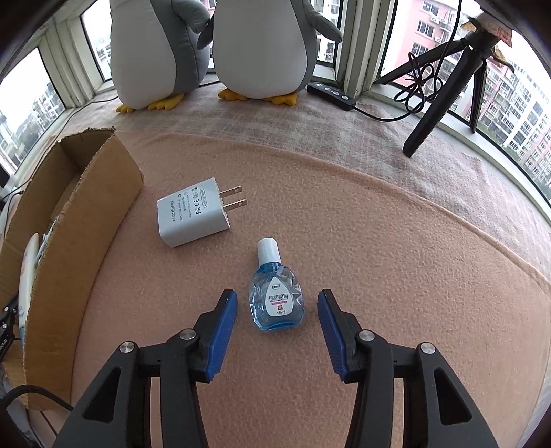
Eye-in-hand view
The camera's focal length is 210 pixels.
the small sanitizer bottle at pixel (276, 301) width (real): 2.8 centimeters
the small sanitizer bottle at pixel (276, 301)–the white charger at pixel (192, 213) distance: 7.5 centimeters
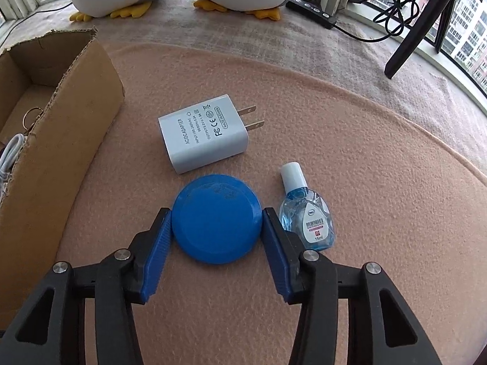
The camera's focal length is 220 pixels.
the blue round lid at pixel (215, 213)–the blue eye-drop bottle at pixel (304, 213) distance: 4.7 centimeters
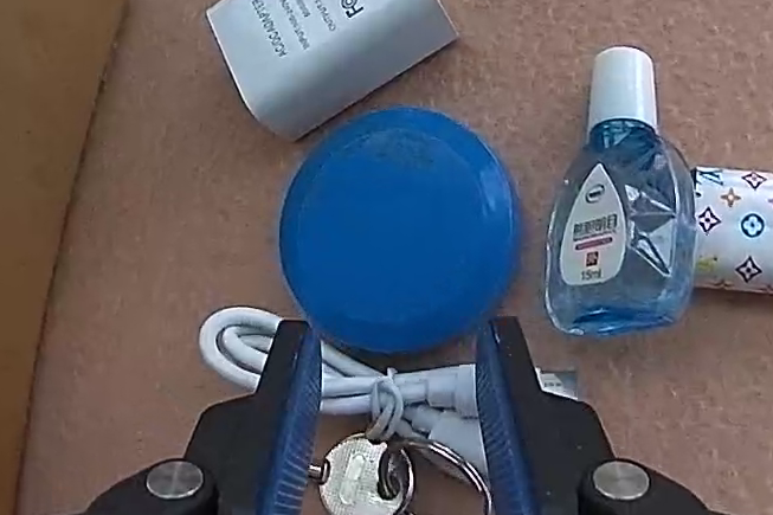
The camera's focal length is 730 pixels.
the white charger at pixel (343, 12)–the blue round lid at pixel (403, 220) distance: 4.5 centimeters
